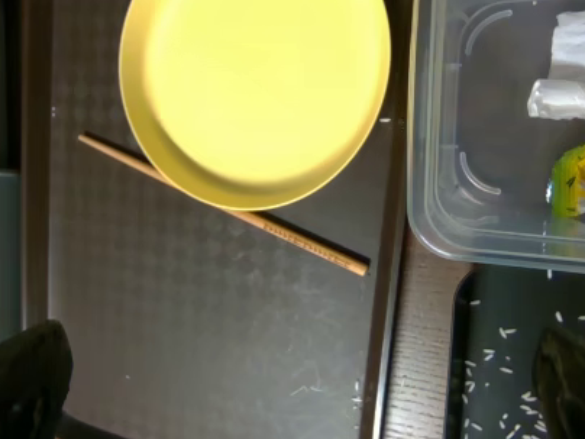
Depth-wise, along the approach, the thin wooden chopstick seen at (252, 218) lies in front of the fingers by 21.3 centimeters.
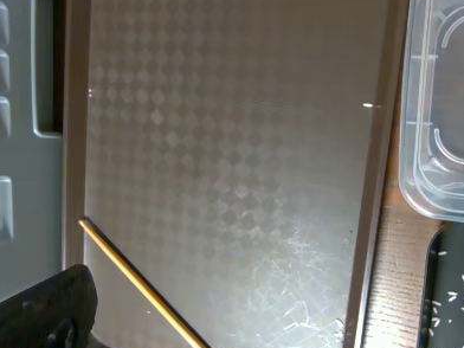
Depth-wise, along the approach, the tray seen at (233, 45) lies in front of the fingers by 25.1 centimeters.
